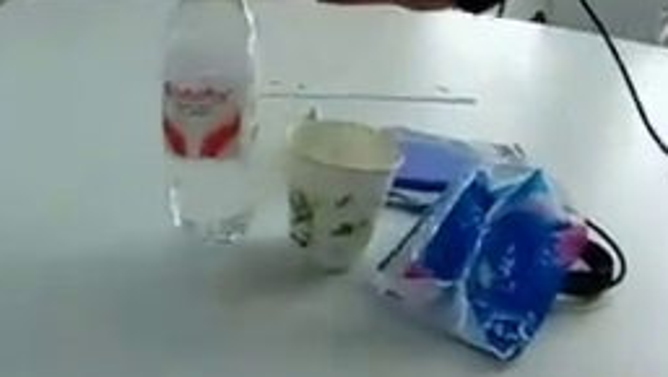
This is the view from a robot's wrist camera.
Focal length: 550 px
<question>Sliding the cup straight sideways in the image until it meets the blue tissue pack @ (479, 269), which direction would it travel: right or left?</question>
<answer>right</answer>
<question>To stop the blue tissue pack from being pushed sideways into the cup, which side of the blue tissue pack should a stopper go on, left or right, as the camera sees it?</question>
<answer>left</answer>
